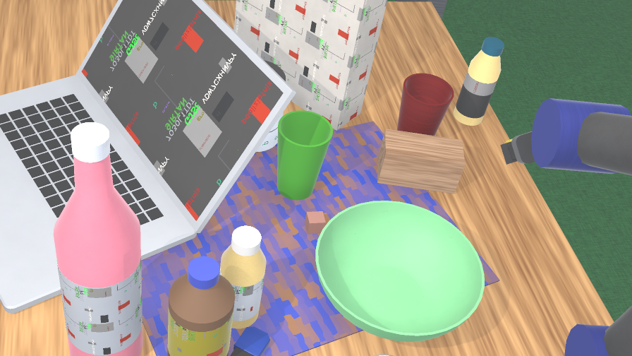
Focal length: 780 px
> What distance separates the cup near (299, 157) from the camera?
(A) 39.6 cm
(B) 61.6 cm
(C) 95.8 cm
C
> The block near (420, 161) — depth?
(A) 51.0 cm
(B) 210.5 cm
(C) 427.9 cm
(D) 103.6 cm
D
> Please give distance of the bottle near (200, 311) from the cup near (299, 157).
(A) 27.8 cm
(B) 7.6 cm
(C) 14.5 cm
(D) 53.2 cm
A
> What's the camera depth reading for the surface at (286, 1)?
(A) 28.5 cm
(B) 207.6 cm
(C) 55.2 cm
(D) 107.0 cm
D
